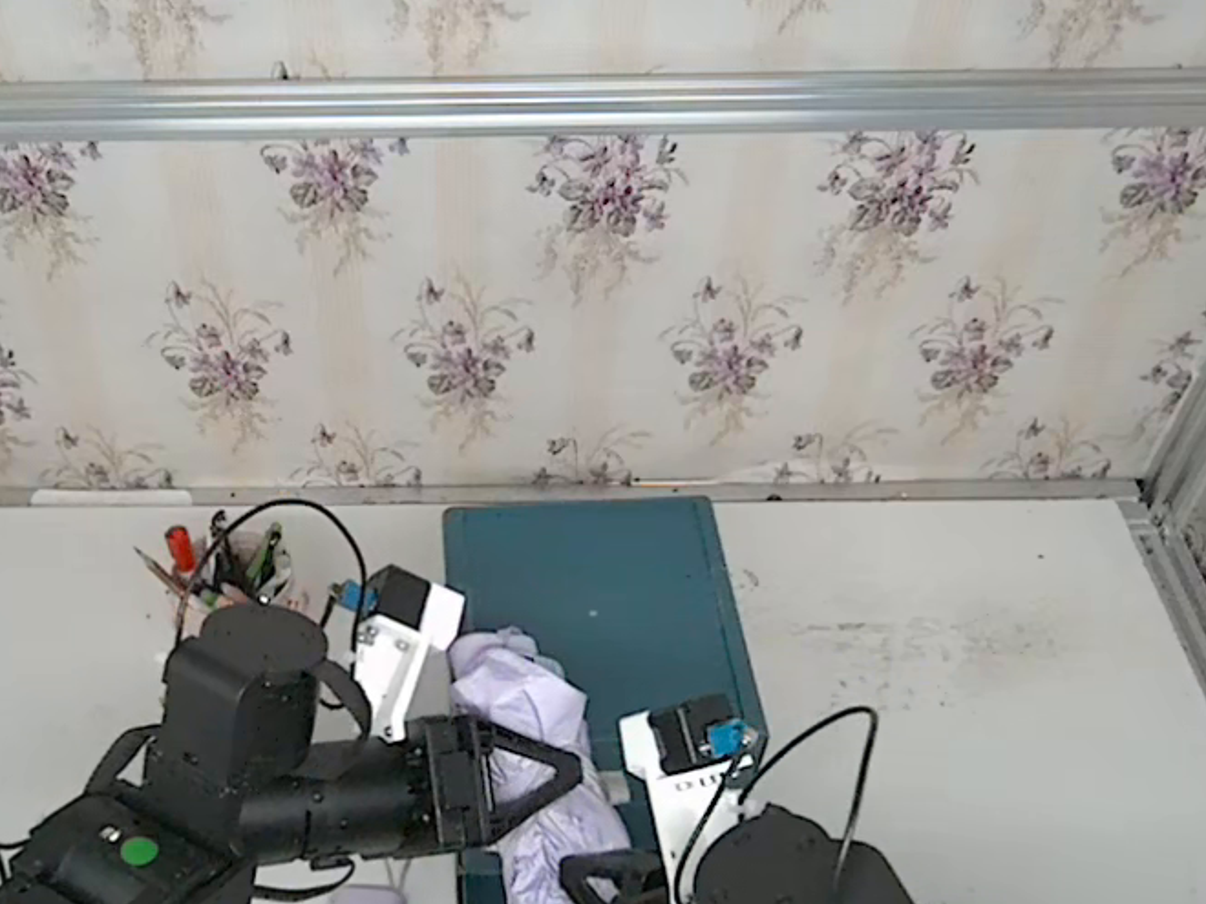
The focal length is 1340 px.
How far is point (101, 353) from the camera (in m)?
1.157
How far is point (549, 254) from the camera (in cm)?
109.7
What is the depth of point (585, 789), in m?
0.700
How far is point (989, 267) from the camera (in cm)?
111.2
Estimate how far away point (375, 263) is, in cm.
109.6
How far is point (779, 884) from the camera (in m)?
0.492
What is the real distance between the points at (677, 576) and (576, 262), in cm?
34.8
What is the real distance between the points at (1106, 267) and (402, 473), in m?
0.631
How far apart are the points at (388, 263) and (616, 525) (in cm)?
34.2
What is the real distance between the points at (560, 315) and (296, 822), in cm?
64.2
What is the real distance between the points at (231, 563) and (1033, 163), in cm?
69.6
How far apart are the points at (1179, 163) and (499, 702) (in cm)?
74.9
